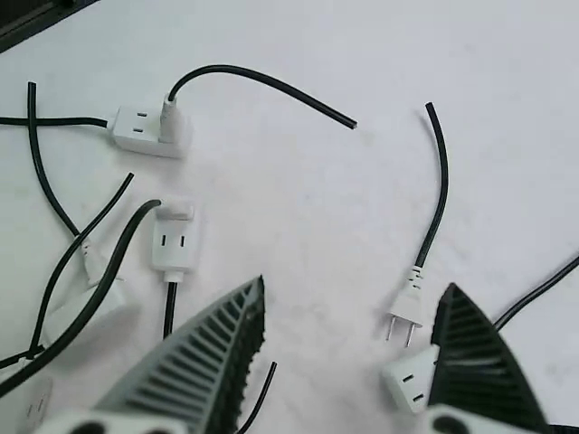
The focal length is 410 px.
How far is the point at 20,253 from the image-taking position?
0.293 metres

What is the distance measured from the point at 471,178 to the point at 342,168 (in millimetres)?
93

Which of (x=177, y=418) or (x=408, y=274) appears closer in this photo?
(x=177, y=418)

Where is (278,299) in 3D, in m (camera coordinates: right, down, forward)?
(-0.008, 0.055, 0.277)

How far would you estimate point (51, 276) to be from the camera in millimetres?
282

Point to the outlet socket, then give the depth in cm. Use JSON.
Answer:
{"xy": [410, 381], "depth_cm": 25.3}

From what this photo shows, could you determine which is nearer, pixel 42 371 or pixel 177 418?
pixel 177 418

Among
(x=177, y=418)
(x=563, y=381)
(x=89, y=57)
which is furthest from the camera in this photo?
(x=89, y=57)

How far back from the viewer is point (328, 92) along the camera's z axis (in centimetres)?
32.0

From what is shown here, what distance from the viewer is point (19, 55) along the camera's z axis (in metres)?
0.339

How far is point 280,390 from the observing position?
26.2 cm

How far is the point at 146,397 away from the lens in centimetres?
8.3

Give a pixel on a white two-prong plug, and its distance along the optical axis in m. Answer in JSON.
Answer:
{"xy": [406, 311], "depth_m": 0.272}

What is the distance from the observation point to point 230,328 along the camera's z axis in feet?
0.341

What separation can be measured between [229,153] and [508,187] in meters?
0.205

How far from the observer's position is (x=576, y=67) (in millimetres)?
318

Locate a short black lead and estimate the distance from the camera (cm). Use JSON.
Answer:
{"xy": [443, 180], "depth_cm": 29.5}

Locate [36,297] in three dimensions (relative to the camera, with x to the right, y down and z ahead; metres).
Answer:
(-0.174, 0.054, 0.283)

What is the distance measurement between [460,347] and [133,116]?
0.285 metres

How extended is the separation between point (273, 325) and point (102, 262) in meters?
0.127
